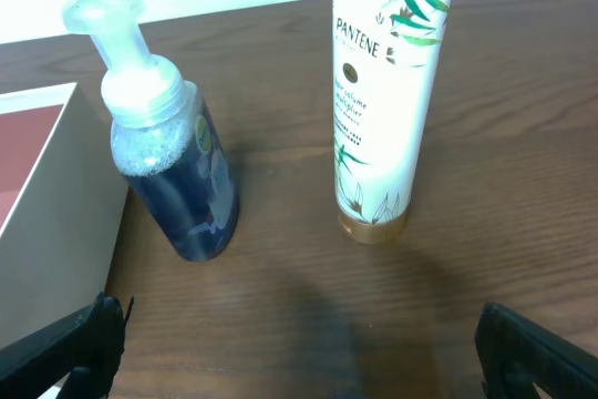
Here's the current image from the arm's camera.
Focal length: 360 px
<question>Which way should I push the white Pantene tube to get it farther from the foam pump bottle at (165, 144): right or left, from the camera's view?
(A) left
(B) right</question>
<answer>(B)</answer>
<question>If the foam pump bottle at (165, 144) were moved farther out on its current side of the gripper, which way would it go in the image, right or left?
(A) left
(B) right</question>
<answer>(A)</answer>
